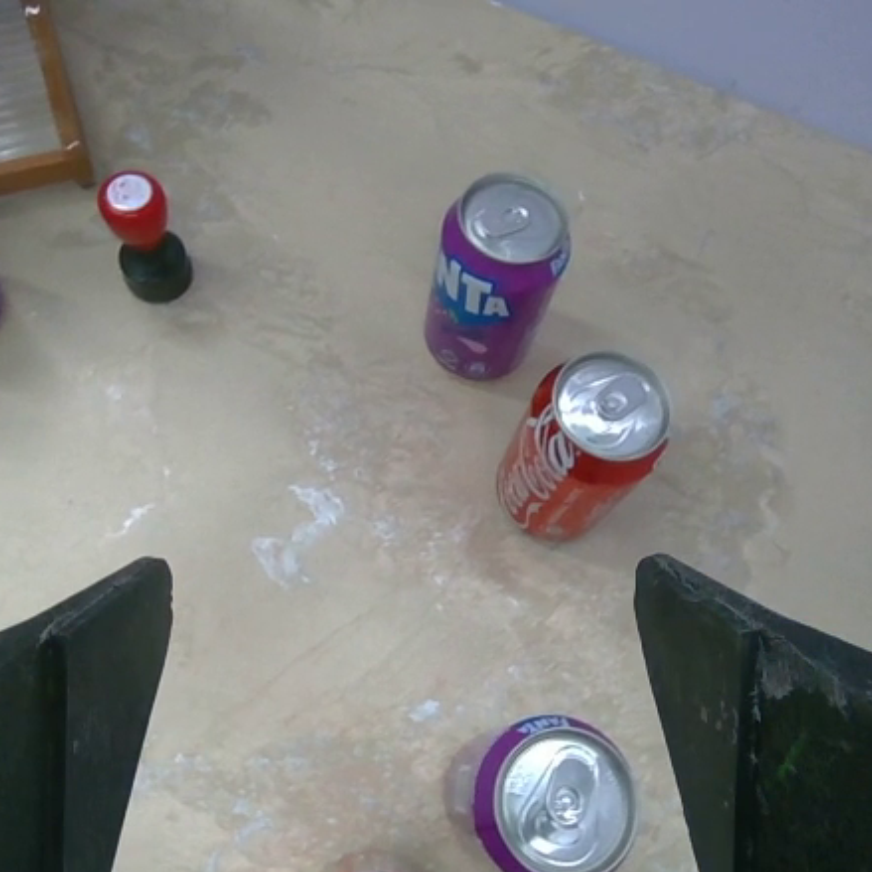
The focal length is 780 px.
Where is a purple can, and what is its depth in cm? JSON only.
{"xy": [543, 789], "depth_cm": 28.8}
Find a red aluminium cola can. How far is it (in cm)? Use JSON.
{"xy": [590, 436], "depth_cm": 33.7}
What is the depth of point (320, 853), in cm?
37.7
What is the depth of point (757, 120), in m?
0.565
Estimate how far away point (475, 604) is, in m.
0.425
